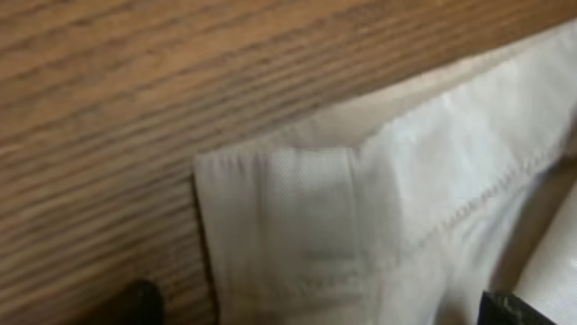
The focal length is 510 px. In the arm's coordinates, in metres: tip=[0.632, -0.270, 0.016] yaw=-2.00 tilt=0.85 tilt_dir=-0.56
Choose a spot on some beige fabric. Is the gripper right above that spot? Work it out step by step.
Beige fabric: at (378, 209)
Where the gripper would land: (310, 311)
Offset right in the image ≈ 0.016 m
Offset up in the image ≈ 0.023 m
Image right, in the arm's axes = (cos(yaw), sin(yaw)) = (cos(-2.00), sin(-2.00)) = (-0.416, -0.909)
Image up, in the arm's axes = (-sin(yaw), cos(yaw)) = (0.909, -0.416)
Move = offset right · image right + offset up · image up = 0.016 · (-0.416, -0.909) + 0.023 · (0.909, -0.416) = (0.014, -0.024) m
Goal = tip + move = (0.632, -0.270) + (0.014, -0.024) = (0.646, -0.294) m
Distance to move = √(0.014² + (-0.024)²) = 0.028 m
Lined up (within 0.02 m)? 0.028 ≥ 0.02, so no
